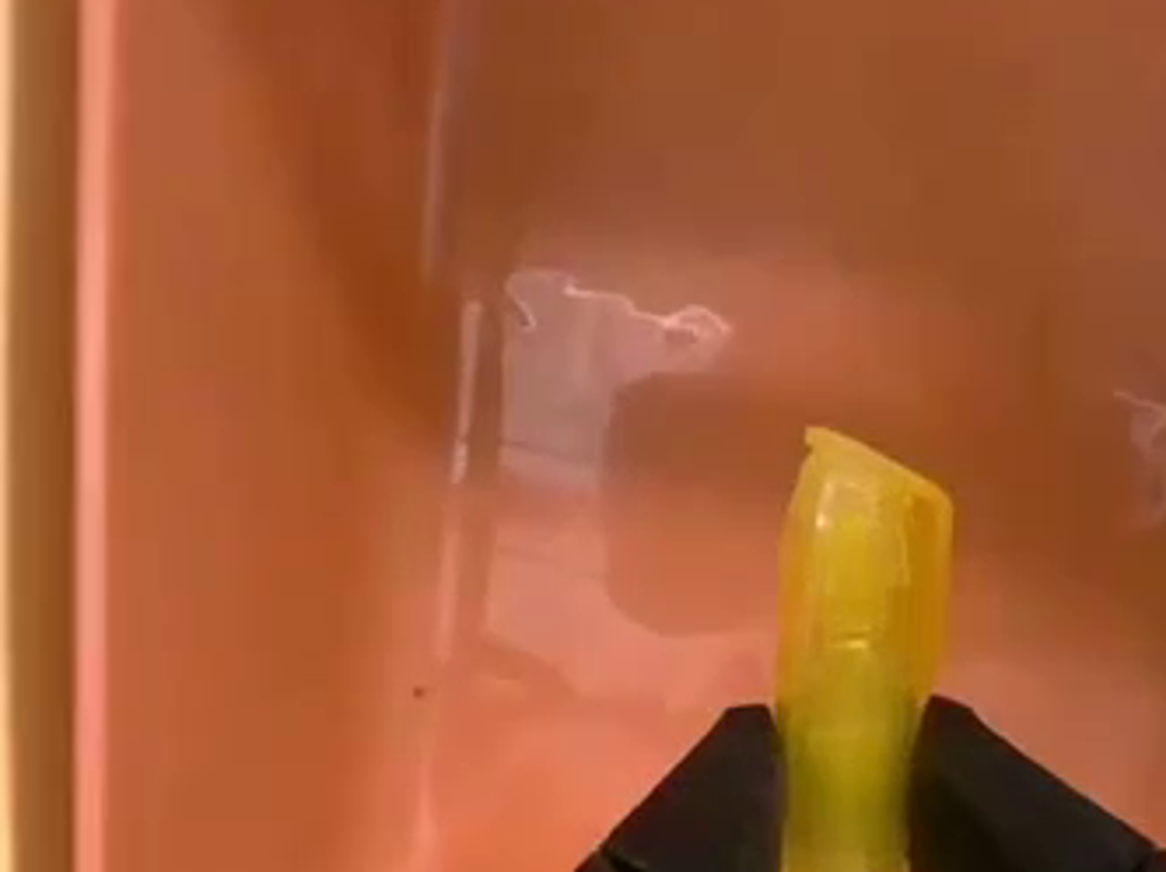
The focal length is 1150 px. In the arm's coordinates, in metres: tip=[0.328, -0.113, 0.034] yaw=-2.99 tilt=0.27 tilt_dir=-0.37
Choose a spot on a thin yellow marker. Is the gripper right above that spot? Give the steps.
Thin yellow marker: at (849, 681)
Going straight down, the gripper lands at: (839, 752)
Gap right in the image ≈ 0.001 m
Gap up in the image ≈ 0.008 m
Image right, in the arm's axes = (cos(yaw), sin(yaw)) = (cos(-2.99), sin(-2.99)) = (-0.989, -0.151)
Image up, in the arm's axes = (-sin(yaw), cos(yaw)) = (0.151, -0.989)
Move = gap right · image right + gap up · image up = 0.001 · (-0.989, -0.151) + 0.008 · (0.151, -0.989) = (0.000, -0.008) m
Target = tip + move = (0.328, -0.113) + (0.000, -0.008) = (0.328, -0.121) m
Length of the move = √(0.000² + (-0.008)²) = 0.008 m
Lined up (within 0.02 m)? 0.008 < 0.02, so yes
